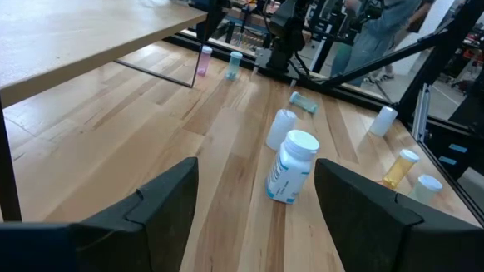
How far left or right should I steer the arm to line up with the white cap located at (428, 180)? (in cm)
24.8 centimeters right

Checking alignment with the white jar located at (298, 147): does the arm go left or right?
Right

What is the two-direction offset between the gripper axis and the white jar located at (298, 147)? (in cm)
5.8 centimeters right and 7.2 centimeters down

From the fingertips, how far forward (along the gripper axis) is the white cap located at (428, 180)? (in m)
0.218 meters

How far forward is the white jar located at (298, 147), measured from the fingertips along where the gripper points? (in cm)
17.8 centimeters

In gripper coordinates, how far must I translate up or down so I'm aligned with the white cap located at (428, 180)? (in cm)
13.9 centimeters down

